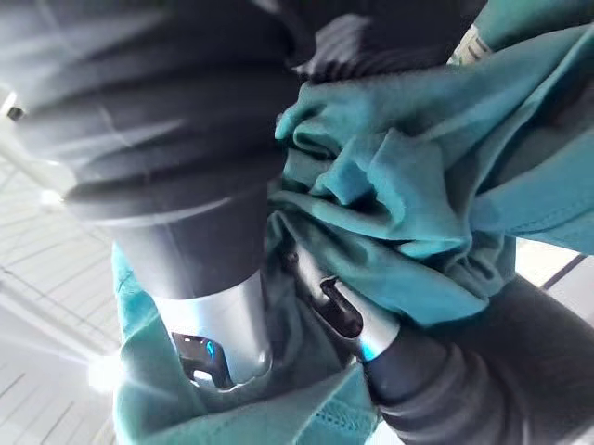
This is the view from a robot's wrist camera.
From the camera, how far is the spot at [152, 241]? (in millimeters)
Maybe 64 mm.
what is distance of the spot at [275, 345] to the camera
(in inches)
3.8 in, roughly.
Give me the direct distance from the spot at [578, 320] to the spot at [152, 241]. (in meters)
Somewhere around 0.121 m.
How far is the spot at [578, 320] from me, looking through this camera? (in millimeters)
Maybe 81 mm.
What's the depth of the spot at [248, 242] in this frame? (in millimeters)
It's 71 mm away.
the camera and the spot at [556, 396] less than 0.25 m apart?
yes
